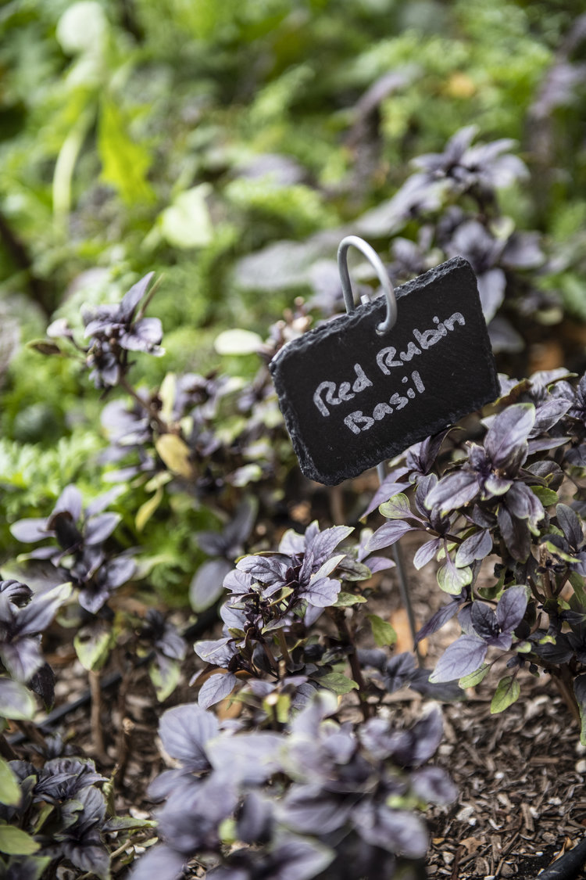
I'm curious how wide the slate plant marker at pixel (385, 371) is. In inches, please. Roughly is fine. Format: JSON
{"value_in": 4}
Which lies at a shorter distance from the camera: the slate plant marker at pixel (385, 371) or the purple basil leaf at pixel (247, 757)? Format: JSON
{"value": "purple basil leaf"}
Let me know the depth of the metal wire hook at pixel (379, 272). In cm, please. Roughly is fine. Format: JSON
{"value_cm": 38}
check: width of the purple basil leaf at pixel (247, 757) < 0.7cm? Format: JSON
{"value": false}
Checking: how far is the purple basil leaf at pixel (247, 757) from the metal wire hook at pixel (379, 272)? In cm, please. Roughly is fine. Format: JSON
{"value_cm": 18}
